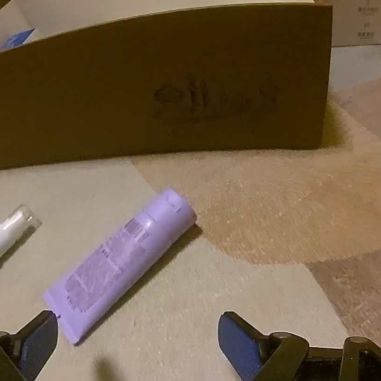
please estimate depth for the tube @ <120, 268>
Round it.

about 20 centimetres

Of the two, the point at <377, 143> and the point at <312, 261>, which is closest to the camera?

the point at <312, 261>

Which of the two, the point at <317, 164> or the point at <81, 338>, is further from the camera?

the point at <317, 164>

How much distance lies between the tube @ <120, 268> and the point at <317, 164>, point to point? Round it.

about 16 centimetres

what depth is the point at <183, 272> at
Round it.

about 21 centimetres

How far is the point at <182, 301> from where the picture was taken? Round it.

about 20 centimetres

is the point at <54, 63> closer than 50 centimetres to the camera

yes

